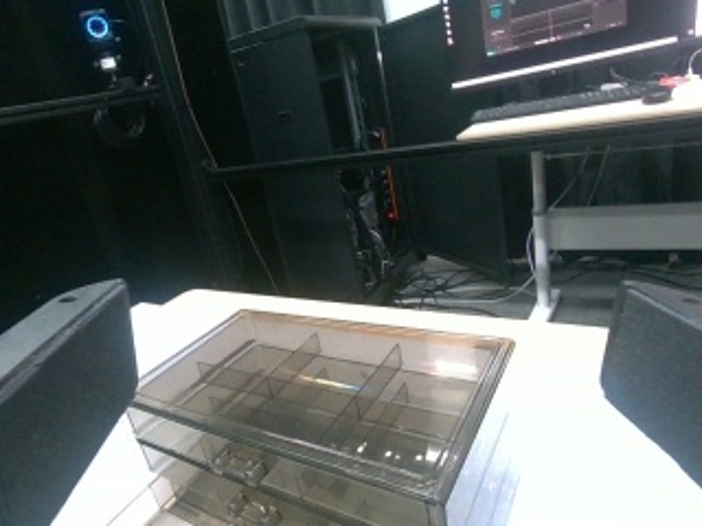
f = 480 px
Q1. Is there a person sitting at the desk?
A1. No, nobody is there

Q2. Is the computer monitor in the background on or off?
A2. It is on

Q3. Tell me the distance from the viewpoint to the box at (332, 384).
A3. 1.1 feet

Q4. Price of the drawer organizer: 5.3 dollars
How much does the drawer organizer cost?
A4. 5.3 dollars

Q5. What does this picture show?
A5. A smoky, see-through plastic organizer with drawers sits on a white table between two dark gripper fingers, with a desk, a computer and a black cabinet behind it.

